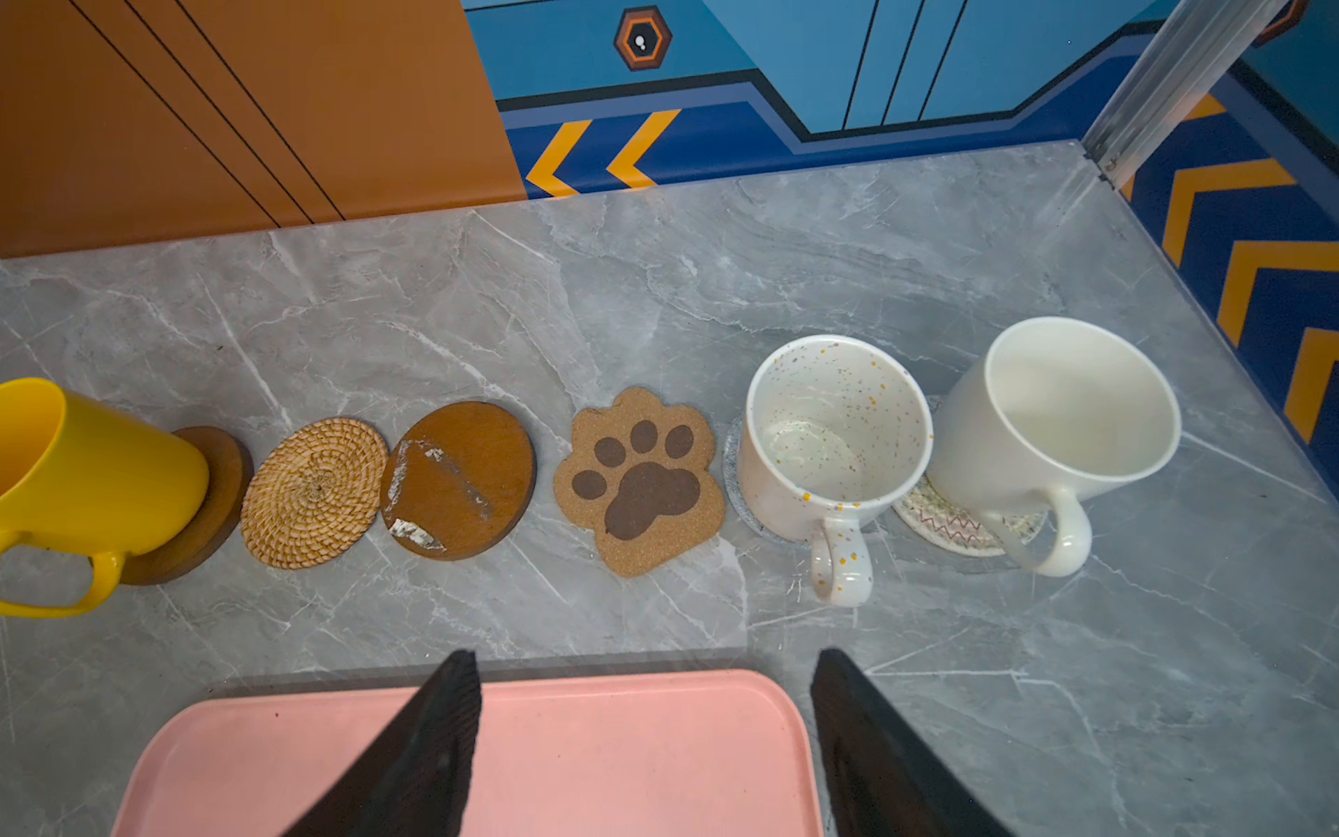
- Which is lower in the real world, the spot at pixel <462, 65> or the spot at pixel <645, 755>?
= spot at pixel <645, 755>
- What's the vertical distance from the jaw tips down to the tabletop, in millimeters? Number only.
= 211
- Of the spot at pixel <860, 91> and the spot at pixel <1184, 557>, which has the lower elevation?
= spot at pixel <1184, 557>
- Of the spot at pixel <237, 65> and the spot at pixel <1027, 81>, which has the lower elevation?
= spot at pixel <1027, 81>
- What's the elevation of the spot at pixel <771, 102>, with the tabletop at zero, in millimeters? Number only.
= 48
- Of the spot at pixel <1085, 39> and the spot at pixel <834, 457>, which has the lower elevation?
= spot at pixel <834, 457>
